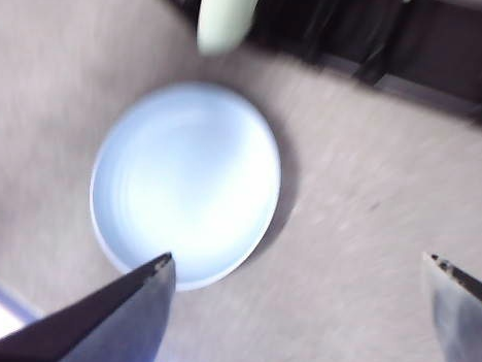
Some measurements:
the blue plate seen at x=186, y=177 forward separation from fingertips along the approach axis = 33.6cm
lateral move to align with the blue plate = 12.3cm left
